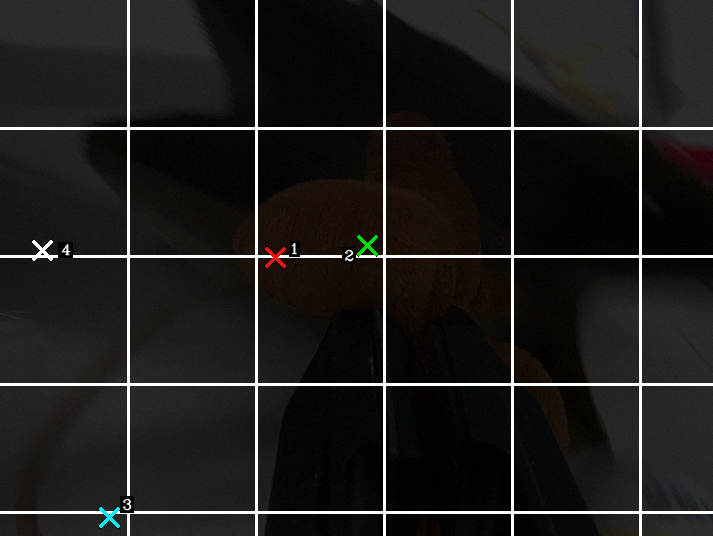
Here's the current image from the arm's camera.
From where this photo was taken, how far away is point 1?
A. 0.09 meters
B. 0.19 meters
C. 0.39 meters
A
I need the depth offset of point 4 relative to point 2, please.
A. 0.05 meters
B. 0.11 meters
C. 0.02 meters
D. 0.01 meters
B
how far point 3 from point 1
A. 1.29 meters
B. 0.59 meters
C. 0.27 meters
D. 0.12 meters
D
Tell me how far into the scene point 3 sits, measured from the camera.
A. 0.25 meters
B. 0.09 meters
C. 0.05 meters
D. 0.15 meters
D
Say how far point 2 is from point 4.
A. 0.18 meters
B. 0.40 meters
A
